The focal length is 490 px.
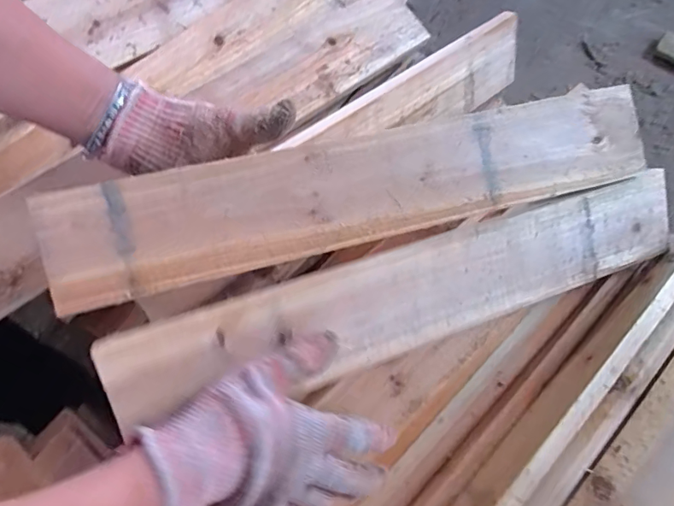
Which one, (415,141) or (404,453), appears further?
(404,453)

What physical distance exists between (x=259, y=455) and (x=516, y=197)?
285mm

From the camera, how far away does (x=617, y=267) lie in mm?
465

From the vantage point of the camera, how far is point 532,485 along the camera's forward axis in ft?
1.286

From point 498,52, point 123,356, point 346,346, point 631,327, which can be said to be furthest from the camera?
point 498,52

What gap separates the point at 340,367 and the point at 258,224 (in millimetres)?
129

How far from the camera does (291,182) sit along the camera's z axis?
375mm

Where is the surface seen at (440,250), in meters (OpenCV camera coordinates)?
(0.084, -0.002, 0.401)

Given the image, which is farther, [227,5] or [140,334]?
[227,5]

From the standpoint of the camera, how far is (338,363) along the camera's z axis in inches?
15.26

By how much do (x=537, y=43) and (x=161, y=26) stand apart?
2.785 feet

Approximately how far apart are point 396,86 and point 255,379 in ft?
1.052

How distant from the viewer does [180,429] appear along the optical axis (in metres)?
0.303

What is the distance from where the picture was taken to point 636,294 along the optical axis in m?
0.465

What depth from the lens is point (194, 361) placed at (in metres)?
0.349

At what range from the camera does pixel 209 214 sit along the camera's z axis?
361 millimetres

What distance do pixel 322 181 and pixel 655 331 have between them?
0.321 meters

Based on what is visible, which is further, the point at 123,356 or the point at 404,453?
the point at 404,453

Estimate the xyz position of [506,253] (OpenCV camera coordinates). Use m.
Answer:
(0.145, 0.000, 0.424)

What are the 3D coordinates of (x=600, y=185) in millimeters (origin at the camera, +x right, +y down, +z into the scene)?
(233, -59, 436)

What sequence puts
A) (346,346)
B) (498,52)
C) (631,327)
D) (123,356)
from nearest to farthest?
1. (123,356)
2. (346,346)
3. (631,327)
4. (498,52)

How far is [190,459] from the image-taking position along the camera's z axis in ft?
0.966

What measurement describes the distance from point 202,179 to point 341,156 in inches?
4.17
